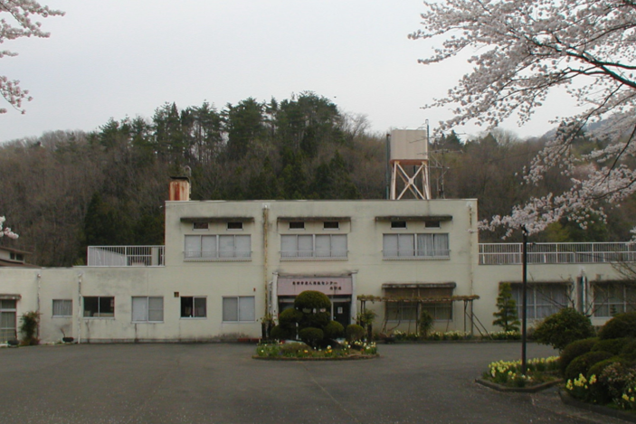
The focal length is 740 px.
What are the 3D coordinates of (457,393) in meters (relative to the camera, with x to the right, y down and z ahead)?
(2.61, 3.40, 13.89)

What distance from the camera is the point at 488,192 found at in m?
50.2

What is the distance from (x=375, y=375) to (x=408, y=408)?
16.6 ft

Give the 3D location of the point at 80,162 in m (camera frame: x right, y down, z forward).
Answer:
(-19.13, -4.01, 59.39)

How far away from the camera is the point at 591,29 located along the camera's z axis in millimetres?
10234

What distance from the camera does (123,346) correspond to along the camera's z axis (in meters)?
29.3

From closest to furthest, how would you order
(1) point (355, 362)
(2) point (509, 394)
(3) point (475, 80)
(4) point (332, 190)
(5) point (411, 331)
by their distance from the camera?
(3) point (475, 80)
(2) point (509, 394)
(1) point (355, 362)
(5) point (411, 331)
(4) point (332, 190)

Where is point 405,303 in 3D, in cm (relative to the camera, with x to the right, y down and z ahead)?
(375, 390, 3165)

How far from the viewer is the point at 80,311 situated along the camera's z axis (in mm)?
31797

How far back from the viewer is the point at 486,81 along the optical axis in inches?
418

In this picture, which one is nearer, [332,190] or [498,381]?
[498,381]

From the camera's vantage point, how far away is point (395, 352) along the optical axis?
2478 centimetres

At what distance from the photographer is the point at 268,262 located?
31.9 m

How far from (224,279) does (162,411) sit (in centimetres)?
2033

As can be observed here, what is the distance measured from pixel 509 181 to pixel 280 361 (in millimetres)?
32322

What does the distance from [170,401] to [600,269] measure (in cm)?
2378

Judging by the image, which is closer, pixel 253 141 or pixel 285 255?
pixel 285 255

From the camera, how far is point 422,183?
3850 centimetres

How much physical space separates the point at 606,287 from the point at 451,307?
674 cm

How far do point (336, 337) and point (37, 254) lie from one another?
37.0 meters

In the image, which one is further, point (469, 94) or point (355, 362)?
point (355, 362)

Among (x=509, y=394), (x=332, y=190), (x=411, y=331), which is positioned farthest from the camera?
(x=332, y=190)

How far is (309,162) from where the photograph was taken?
53.3 meters
